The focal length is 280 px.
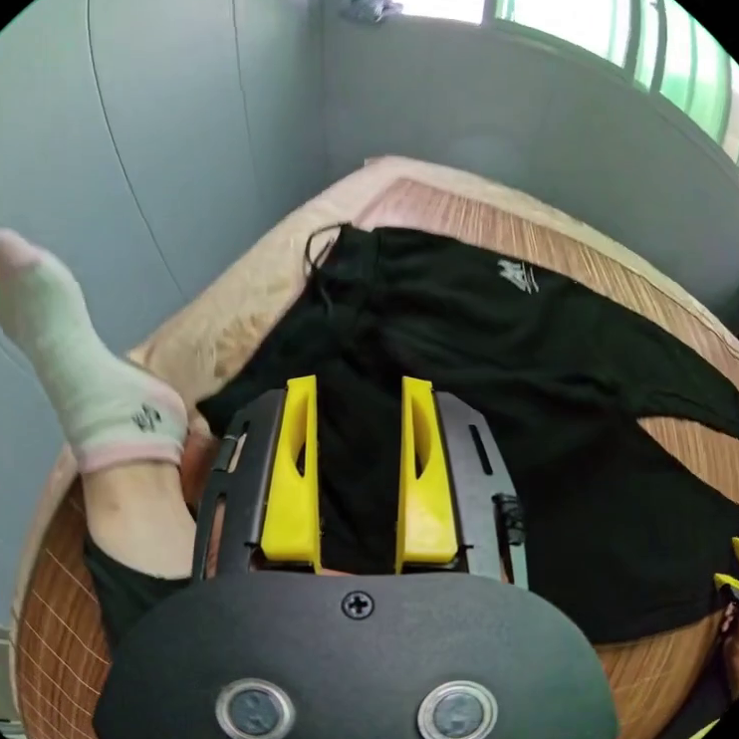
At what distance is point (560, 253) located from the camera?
0.542 metres

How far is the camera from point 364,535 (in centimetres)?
20.5

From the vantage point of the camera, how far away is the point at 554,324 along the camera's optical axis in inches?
15.36

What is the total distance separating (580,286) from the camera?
0.467 m

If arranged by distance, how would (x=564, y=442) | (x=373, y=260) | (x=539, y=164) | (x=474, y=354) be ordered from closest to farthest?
(x=564, y=442)
(x=474, y=354)
(x=373, y=260)
(x=539, y=164)

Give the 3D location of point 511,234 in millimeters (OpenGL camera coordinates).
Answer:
(324, 310, -554)

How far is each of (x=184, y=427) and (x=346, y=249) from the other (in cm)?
31.2

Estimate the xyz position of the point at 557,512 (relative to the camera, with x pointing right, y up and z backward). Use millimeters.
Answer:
(195, -142, -226)

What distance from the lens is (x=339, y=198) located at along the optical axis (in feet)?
1.662

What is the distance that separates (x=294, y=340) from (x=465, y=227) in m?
0.470

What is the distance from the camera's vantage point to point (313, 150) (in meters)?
1.378

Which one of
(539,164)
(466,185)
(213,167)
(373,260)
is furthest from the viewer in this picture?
(539,164)

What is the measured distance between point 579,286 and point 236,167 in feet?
4.317

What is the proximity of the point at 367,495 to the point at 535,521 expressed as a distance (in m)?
0.171

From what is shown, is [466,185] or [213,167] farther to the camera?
[213,167]

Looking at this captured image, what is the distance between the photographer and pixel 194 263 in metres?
0.987

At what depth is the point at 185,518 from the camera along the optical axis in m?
0.177

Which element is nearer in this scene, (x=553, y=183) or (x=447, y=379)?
(x=447, y=379)

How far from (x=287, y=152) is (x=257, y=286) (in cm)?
137.2

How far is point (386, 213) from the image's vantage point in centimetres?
51.2

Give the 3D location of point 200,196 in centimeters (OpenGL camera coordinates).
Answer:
(-65.2, 69.2, -86.1)

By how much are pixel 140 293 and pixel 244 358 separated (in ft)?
2.925
